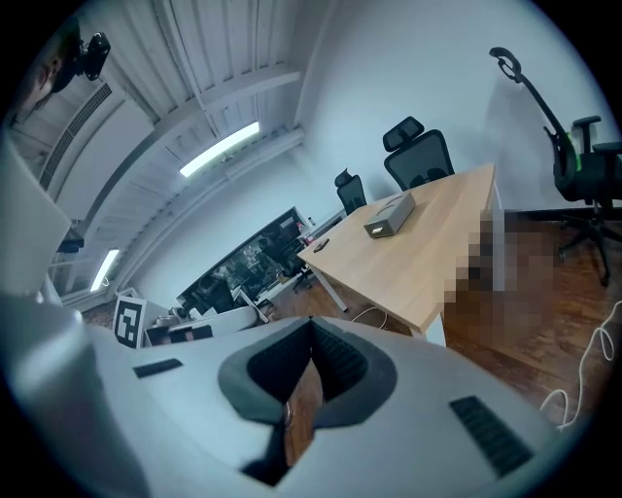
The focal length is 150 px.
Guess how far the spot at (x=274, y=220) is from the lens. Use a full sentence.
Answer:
The distance from the camera to the spot at (x=274, y=220) is 10.2 feet.
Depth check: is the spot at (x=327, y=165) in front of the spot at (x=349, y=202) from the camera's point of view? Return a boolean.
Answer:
False
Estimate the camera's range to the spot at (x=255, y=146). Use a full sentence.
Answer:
Along the camera's viewing axis, the spot at (x=255, y=146) is 8.9 feet out.
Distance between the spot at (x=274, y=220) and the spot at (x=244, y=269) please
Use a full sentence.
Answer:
A string stretched from the spot at (x=274, y=220) to the spot at (x=244, y=269) would measure 4.2 feet.
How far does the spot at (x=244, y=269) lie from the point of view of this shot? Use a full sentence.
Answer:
The scene depth at the spot at (x=244, y=269) is 10.1 feet.
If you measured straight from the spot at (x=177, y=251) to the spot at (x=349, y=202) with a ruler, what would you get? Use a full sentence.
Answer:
The vector from the spot at (x=177, y=251) to the spot at (x=349, y=202) has a length of 12.2 feet.
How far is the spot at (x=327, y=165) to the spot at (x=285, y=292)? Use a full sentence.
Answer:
Between the spot at (x=327, y=165) and the spot at (x=285, y=292), the distance is 8.7 feet.
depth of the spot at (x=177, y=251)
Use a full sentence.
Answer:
The camera's distance to the spot at (x=177, y=251) comes out to 8.7 feet.
